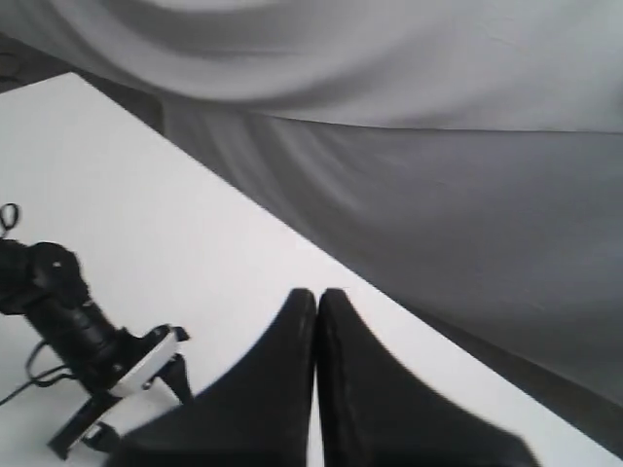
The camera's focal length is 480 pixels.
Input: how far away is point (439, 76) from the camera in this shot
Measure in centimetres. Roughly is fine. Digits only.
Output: 106
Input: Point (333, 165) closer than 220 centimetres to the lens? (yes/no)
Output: Yes
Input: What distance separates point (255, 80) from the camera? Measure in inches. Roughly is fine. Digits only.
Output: 54
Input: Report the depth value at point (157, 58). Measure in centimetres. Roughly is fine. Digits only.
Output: 155
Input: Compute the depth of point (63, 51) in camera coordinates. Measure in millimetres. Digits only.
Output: 1790
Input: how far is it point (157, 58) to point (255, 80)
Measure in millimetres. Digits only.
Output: 399
